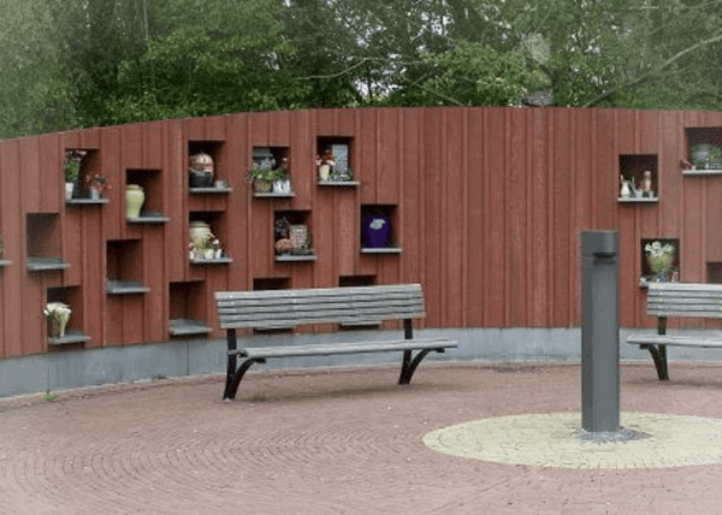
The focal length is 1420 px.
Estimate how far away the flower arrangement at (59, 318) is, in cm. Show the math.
Opposite edges: (58, 301), (58, 338)
Real size ≈ 32.6 cm
Size in the image = 338 − 301 = 37 px
Distance from the camera = focal length × real size / size in the image = 1420 × 32.6 / 37 = 1251.1 cm
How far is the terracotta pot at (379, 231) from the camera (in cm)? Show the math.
Opposite edges: (377, 215), (377, 248)
Real size ≈ 34.1 cm
Size in the image = 248 − 215 = 33 px
Distance from the camera = focal length × real size / size in the image = 1420 × 34.1 / 33 = 1467.3 cm
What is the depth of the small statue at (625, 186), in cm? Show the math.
Opposite edges: (623, 175), (623, 198)
Real size ≈ 24.5 cm
Size in the image = 198 − 175 = 23 px
Distance from the camera = focal length × real size / size in the image = 1420 × 24.5 / 23 = 1512.6 cm
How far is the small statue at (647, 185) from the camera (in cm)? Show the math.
Opposite edges: (645, 170), (647, 197)
Real size ≈ 27.5 cm
Size in the image = √((647 − 645)² + (197 − 170)²) = 27 px
Distance from the camera = focal length × real size / size in the image = 1420 × 27.5 / 27 = 1446.3 cm
